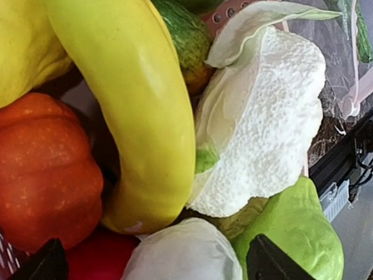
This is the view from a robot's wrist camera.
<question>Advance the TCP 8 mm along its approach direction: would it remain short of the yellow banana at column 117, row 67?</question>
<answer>yes</answer>
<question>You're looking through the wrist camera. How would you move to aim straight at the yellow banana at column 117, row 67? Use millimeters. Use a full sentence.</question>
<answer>Depth aside, aligning with the yellow banana at column 117, row 67 needs a move of 13 mm to the left and 62 mm up.</answer>
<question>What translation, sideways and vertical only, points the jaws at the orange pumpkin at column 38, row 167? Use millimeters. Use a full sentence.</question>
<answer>To point right at the orange pumpkin at column 38, row 167, I need to shift 46 mm to the left and 23 mm up.</answer>
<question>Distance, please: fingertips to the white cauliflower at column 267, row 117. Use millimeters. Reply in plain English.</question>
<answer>Distance from the fingertips to the white cauliflower at column 267, row 117: 71 mm.</answer>
